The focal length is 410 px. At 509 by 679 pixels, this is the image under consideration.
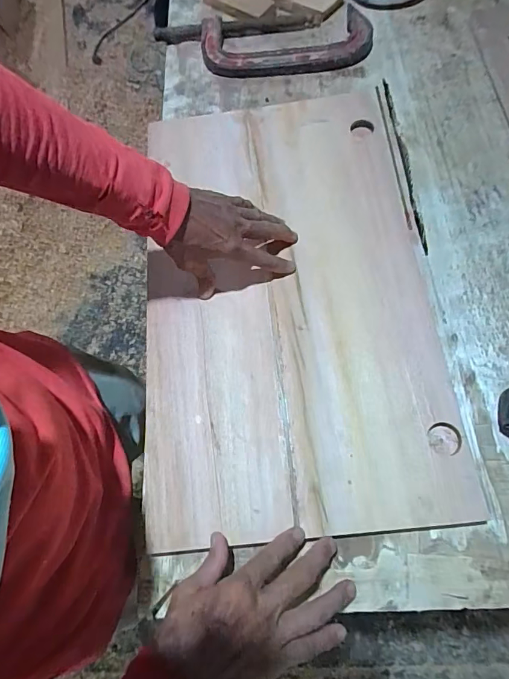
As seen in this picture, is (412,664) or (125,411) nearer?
(125,411)

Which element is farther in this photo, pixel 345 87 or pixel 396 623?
pixel 396 623

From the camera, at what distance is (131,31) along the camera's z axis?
7.536 ft

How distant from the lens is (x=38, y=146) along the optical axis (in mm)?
331

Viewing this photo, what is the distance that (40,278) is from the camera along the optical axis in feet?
5.350

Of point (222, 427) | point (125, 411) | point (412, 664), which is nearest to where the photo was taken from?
point (222, 427)

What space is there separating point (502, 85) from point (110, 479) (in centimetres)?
76.7

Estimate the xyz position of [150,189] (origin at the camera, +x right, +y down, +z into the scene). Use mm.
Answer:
(-101, -146, 398)

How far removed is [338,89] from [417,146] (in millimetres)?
167

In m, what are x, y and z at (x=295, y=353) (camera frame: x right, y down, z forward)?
(0.048, 0.017, 0.490)

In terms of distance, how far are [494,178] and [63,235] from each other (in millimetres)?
1602

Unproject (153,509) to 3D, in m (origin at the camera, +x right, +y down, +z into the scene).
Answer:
(-0.107, 0.180, 0.437)

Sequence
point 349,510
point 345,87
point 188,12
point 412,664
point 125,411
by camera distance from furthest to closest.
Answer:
point 412,664, point 188,12, point 345,87, point 125,411, point 349,510

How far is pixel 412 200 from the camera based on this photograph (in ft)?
1.866

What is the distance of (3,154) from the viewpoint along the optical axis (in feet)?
1.052

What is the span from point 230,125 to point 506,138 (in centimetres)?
40.5

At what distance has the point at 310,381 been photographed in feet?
1.564

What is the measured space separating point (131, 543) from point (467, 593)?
34.6cm

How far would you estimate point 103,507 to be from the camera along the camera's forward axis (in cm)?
40.8

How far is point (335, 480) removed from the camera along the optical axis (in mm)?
433

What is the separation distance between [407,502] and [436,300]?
0.240 meters

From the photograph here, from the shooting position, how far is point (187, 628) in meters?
0.327

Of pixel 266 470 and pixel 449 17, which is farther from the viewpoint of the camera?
pixel 449 17
